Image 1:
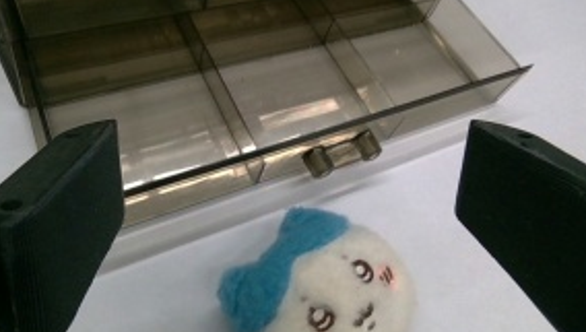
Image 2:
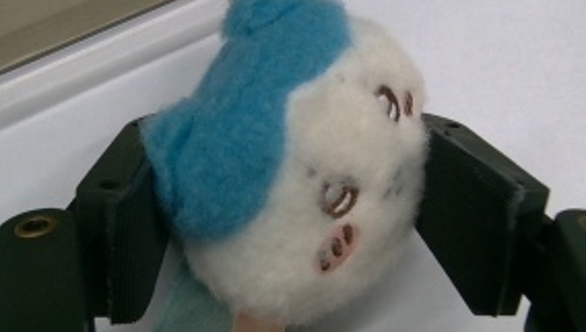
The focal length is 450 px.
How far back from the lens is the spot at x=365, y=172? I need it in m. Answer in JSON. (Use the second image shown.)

{"value_m": 0.077}

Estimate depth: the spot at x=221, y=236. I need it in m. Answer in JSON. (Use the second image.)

{"value_m": 0.075}

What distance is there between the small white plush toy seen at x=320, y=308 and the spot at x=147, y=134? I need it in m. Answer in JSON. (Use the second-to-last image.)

{"value_m": 0.106}

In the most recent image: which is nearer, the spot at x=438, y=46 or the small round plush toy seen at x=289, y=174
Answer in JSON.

{"value": "small round plush toy seen at x=289, y=174"}

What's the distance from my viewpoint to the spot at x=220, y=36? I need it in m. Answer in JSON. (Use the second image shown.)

{"value_m": 0.120}

